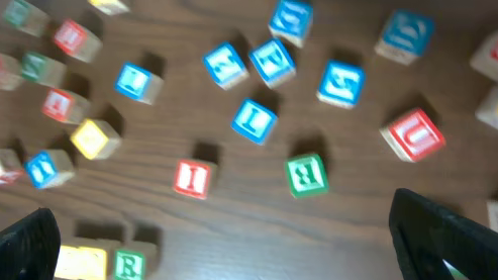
**After the red-lettered cube at (414, 138) and the yellow-faced cube at (96, 138) trade places, the red-lettered cube at (414, 138) ends up on which side of where it started in the image, right or left?
[A] left [B] right**
A

**Would a left-to-right scan of this photo reach the blue-lettered cube at (342, 79) before the yellow-faced cube at (96, 138)?
[A] yes [B] no**
B

**To place a caption next to the blue-lettered cube at (342, 79) outside the gap between the blue-lettered cube at (342, 79) and the gripper, should it sit to the right or left of the blue-lettered cube at (342, 79)?
[A] left [B] right**
B

